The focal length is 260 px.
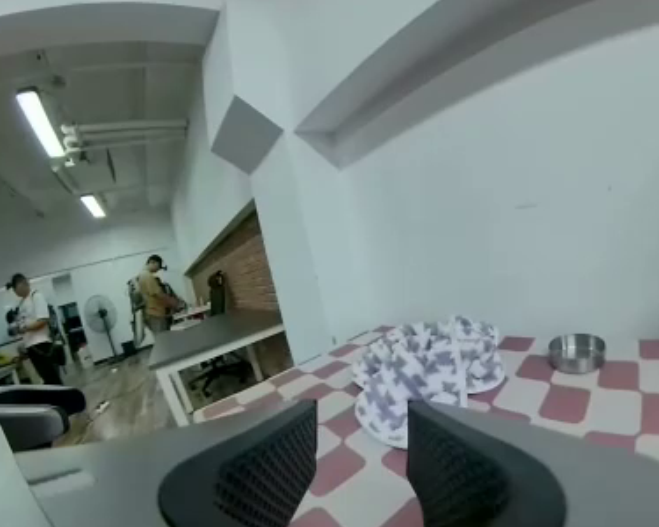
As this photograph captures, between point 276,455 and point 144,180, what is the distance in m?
5.56

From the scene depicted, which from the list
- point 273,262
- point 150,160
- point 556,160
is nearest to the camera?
point 556,160

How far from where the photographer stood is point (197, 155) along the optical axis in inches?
94.72

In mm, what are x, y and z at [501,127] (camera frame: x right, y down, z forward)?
(374, -308, 479)

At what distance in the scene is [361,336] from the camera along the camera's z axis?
31.72 inches

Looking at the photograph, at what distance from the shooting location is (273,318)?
162.7 centimetres

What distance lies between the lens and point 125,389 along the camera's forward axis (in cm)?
293.5

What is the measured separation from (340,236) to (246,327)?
3.162 ft

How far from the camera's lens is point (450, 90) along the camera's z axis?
21.74 inches

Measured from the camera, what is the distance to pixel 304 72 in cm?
75.7

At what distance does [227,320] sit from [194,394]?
1324 millimetres

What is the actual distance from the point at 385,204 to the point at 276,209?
441mm

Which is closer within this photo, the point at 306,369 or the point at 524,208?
the point at 524,208

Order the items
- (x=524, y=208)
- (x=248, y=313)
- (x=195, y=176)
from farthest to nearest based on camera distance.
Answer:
(x=195, y=176), (x=248, y=313), (x=524, y=208)

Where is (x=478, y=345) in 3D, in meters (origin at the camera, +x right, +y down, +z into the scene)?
(0.252, 0.139, 0.393)

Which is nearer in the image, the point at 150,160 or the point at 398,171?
the point at 398,171

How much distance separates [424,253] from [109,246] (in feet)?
20.90

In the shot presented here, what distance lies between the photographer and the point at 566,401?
0.839 feet

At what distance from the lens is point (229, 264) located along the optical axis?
2578 millimetres

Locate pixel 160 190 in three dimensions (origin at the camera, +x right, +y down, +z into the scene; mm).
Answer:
(-3413, -1475, 4851)

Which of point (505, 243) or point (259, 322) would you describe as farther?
point (259, 322)

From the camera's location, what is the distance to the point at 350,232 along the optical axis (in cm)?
94.7

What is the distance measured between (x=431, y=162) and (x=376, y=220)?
267 millimetres
